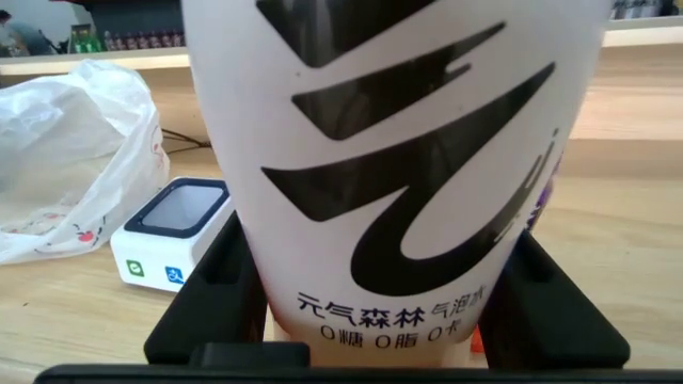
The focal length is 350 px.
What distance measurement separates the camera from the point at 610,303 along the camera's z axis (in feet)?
0.949

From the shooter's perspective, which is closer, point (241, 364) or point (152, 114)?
point (241, 364)

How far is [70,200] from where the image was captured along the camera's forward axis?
0.528 m

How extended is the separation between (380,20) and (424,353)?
0.071 metres

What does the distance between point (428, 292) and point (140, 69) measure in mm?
663

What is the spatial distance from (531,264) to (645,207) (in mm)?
427

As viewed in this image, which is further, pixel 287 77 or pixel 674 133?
pixel 674 133

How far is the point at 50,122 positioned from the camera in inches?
21.33

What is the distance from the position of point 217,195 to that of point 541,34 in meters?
0.361

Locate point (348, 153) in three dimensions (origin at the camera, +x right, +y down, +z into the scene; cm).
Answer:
(0.2, -0.6, 5.1)

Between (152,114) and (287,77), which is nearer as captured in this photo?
(287,77)

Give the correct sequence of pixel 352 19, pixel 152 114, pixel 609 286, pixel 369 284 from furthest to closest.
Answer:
pixel 152 114, pixel 609 286, pixel 369 284, pixel 352 19

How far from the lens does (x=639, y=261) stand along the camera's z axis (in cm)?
32.7

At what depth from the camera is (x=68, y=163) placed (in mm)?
593

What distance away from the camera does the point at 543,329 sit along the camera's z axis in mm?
68

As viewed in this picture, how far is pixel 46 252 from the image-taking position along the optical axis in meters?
0.387

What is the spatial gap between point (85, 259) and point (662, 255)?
59.5cm

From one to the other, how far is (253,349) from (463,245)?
1.65 inches

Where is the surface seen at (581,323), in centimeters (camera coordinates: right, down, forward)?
(4.8, 2.6, 6.9)

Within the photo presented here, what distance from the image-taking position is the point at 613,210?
15.40 inches

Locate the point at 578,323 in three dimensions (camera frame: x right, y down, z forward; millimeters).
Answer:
(48, 26, 69)

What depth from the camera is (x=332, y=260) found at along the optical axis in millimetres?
64

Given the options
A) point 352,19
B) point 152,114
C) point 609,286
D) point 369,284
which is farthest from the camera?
point 152,114
